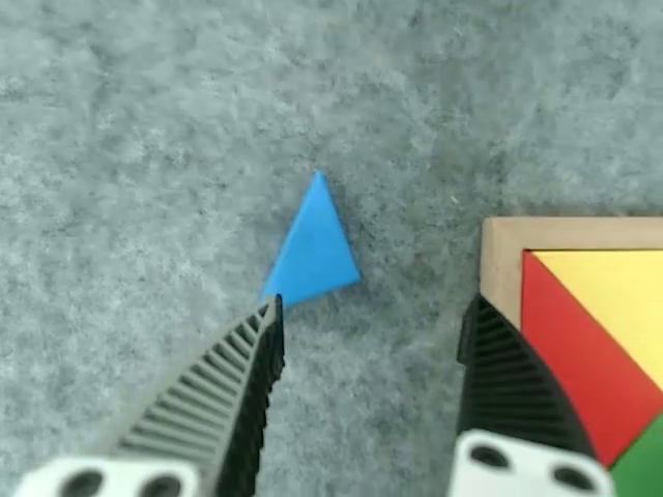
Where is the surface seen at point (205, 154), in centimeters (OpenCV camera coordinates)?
(-3.8, -3.0, 14.4)

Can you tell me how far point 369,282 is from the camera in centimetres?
14.9

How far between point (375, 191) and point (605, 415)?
9.9cm

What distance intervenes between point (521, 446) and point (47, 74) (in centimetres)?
15.7

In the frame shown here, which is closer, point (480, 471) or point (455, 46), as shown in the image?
point (480, 471)

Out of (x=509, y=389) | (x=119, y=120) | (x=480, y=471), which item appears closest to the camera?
(x=480, y=471)

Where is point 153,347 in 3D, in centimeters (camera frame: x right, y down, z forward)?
(-5.5, 3.0, 14.6)

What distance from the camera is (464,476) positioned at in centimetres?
7.0

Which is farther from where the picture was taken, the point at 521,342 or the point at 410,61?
the point at 410,61

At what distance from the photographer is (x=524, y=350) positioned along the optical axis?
0.340ft

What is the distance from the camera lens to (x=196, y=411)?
0.284ft

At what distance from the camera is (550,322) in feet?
0.465

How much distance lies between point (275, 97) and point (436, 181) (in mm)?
57

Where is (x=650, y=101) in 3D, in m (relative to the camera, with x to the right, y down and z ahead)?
(0.103, -0.048, 0.150)

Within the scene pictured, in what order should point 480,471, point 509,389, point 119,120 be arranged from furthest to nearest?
point 119,120
point 509,389
point 480,471

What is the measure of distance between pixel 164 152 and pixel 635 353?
157 millimetres

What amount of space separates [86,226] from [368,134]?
0.299 feet

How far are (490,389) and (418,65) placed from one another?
101 mm

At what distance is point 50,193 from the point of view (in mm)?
143

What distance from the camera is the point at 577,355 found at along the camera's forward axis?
142 mm

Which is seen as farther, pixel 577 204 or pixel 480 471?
pixel 577 204

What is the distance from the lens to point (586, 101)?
149mm

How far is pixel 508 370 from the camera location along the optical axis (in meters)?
0.098
